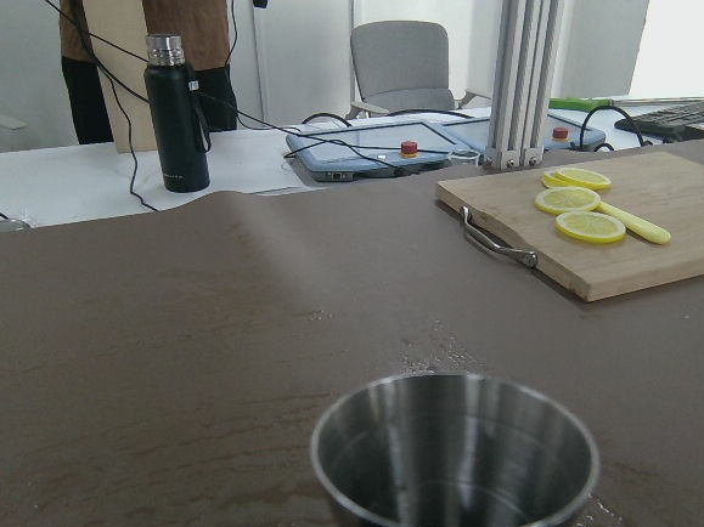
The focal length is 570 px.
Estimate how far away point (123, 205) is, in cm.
84.4
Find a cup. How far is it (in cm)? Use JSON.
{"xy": [455, 474], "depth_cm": 20.3}
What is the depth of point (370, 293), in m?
0.431
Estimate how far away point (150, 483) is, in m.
0.271
